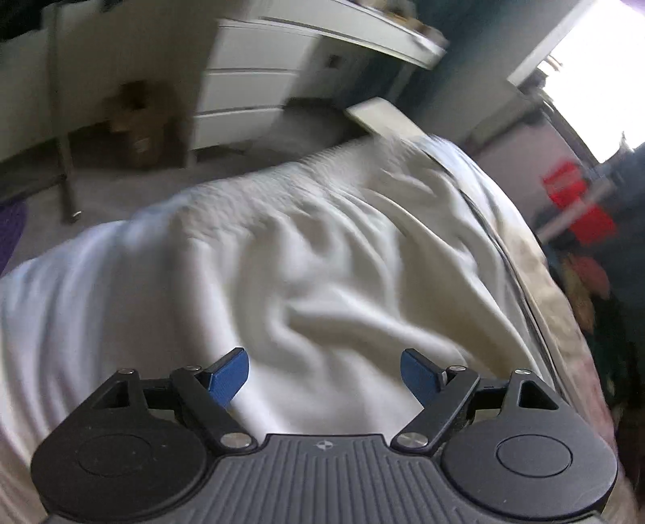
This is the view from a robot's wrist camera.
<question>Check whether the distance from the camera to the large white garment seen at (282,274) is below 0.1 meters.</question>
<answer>No</answer>
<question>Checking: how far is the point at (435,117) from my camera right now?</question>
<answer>1.643 meters</answer>
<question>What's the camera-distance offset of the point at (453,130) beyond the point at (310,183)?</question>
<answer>1.343 meters</answer>
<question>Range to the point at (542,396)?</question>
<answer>0.069 meters</answer>
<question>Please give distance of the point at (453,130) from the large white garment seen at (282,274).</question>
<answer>1.874 meters</answer>
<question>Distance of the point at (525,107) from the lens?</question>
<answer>0.730 meters</answer>
